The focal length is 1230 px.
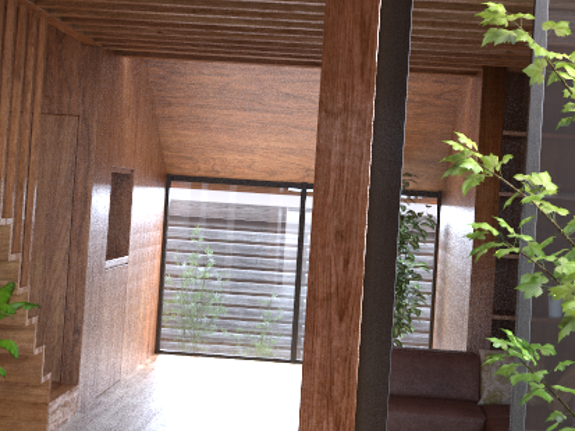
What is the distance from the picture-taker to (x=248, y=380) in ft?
31.3

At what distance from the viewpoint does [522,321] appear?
4291 millimetres

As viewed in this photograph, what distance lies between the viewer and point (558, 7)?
4.29 metres

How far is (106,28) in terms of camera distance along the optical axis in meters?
6.91

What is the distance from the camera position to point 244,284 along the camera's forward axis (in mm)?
10727

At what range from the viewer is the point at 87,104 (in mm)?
7722

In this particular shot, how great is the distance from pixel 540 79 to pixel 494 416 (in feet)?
12.2

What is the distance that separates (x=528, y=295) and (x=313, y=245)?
1241 millimetres

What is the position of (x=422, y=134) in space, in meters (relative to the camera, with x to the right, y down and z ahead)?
(1.08, -0.66, 9.88)

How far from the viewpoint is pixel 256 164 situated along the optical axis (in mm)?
10480

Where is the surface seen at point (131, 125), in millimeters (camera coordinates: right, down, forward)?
(-1127, -650, 8897)

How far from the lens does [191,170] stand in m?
10.6

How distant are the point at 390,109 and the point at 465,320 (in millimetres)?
5644

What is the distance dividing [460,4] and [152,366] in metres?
5.35

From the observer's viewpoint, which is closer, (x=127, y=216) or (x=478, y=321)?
(x=478, y=321)

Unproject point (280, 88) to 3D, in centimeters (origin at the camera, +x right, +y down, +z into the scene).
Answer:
(-5, -99, 950)

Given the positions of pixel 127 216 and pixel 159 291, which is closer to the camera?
pixel 127 216

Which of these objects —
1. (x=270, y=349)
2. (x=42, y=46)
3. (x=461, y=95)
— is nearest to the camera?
(x=42, y=46)

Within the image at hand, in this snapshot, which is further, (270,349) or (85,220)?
(270,349)

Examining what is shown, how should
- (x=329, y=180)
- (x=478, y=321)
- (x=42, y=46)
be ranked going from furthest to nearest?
1. (x=478, y=321)
2. (x=42, y=46)
3. (x=329, y=180)

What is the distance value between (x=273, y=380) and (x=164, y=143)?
7.21ft

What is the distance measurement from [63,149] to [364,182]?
5733 mm

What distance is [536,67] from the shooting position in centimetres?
339
